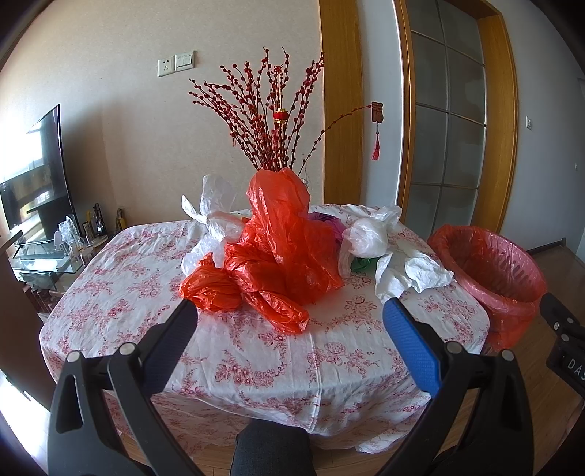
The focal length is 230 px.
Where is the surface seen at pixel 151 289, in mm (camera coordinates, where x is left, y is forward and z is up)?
(207, 284, -74)

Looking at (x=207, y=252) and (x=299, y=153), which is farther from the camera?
(x=299, y=153)

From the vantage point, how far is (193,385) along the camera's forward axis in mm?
166

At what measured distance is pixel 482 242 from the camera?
15.60 inches

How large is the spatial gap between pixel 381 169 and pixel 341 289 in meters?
0.785

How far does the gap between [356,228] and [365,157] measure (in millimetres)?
712

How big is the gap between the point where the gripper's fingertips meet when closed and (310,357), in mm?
110

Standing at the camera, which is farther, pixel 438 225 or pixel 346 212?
pixel 438 225

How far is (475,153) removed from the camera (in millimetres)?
1142

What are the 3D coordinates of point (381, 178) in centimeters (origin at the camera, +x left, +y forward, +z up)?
(-40.5, 92.0, 27.0)

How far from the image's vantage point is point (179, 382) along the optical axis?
166mm

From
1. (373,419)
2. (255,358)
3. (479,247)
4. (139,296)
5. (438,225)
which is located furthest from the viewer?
(438,225)

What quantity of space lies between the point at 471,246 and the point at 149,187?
119.3 cm

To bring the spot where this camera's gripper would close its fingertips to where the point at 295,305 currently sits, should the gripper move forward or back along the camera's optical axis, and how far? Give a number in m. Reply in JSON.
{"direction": "forward", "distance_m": 0.093}

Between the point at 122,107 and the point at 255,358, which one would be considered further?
the point at 122,107

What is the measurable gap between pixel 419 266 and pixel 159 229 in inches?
20.33

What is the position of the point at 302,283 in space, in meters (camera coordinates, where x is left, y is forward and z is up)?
(-0.013, 0.255, -0.050)

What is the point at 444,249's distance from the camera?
33.9 centimetres

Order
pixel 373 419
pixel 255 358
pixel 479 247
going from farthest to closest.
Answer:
pixel 479 247 > pixel 373 419 > pixel 255 358

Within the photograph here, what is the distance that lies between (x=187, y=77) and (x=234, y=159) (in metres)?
0.420

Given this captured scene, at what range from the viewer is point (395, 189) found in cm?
94.7

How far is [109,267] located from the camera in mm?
327

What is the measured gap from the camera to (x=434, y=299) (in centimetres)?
25.8

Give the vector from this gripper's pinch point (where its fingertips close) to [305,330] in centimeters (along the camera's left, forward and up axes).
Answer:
(-1.7, 10.0, -6.4)

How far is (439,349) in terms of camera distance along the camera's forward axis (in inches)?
2.46

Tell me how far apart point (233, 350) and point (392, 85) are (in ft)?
3.408

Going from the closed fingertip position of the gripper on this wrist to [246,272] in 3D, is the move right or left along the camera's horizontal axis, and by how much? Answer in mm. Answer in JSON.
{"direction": "left", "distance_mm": 47}
